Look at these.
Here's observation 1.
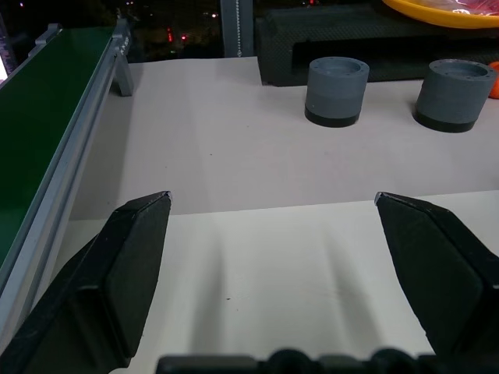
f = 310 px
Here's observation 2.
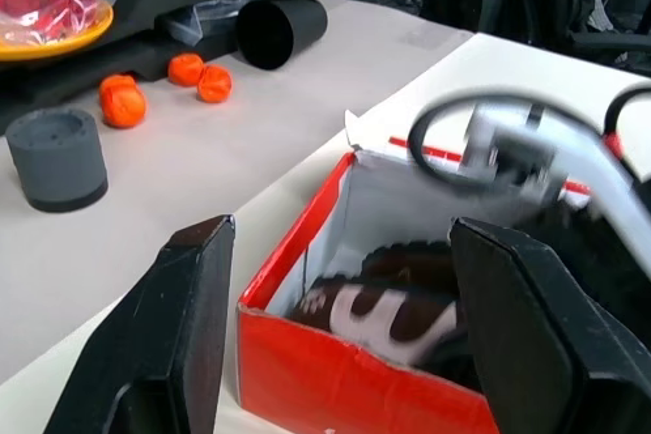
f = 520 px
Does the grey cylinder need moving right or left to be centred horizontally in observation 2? Right
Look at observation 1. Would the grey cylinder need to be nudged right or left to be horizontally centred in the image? Left
